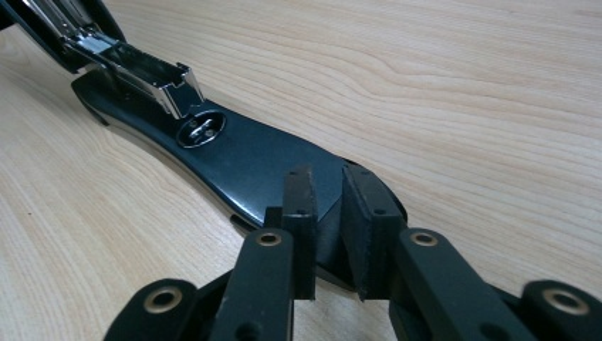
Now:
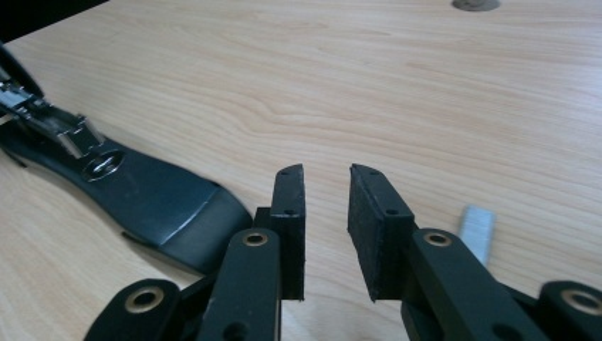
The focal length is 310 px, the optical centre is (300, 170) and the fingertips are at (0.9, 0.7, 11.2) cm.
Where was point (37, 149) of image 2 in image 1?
[121, 106]
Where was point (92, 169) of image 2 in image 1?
[189, 133]
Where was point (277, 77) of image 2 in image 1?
[391, 29]
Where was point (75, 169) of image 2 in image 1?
[168, 132]
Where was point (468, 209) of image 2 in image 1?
out of view
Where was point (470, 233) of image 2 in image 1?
out of view
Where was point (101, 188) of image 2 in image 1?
[201, 157]
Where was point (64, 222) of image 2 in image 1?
[155, 193]
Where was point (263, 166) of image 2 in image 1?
[396, 139]
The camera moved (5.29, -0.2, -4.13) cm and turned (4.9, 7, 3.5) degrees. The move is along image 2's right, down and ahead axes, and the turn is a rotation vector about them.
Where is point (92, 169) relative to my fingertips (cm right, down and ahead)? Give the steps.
In image 1: (189, 133)
Lens distortion: small
Corrected for the turn = (189, 133) rotated by (-4.9, -7, -3.5) degrees = (144, 167)
Disparity in x = 144 - 92 = 52 px
Pixels from centre = 144 - 300 = -156 px
Depth = (focal length × move right - pixels from centre × move ahead) / disparity = (310 × 5.29 - (-156) × (-4.13)) / 52 = (1639.9 - 644.28) / 52 = 995.62 / 52 = 19.1 cm
Right of the camera = (x - centre x) × depth / focal length = (92 - 300) × 19.1 / 310 = -12.8 cm
Down from the camera = (y - centre y) × depth / focal length = (169 - 170) × 19.1 / 310 = -0.1 cm
Offset = (right, down, depth) - fingertips = (-12.8, -0.1, 19.1) - (0.9, 0.7, 11.2) = (-13.7, -0.8, 7.9) cm
Between the fingers? no
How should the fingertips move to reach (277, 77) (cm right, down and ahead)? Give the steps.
In image 1: (391, 29)
Lens distortion: small
Corrected for the turn = (391, 29) rotated by (-4.9, -7, -3.5) degrees = (341, 59)
Disparity in x = 341 - 277 = 64 px
Pixels from centre = 341 - 300 = 41 px
Depth = (focal length × move right - pixels from centre × move ahead) / disparity = (310 × 5.29 - 41 × (-4.13)) / 64 = (1639.9 - (-169.33)) / 64 = 1809.23 / 64 = 28.3 cm
Right of the camera = (x - centre x) × depth / focal length = (277 - 300) × 28.3 / 310 = -2.1 cm
Down from the camera = (y - centre y) × depth / focal length = (77 - 170) × 28.3 / 310 = -8.5 cm
Offset = (right, down, depth) - fingertips = (-2.1, -8.5, 28.3) - (0.9, 0.7, 11.2) = (-3.0, -9.2, 17.1) cm
Between the fingers? no
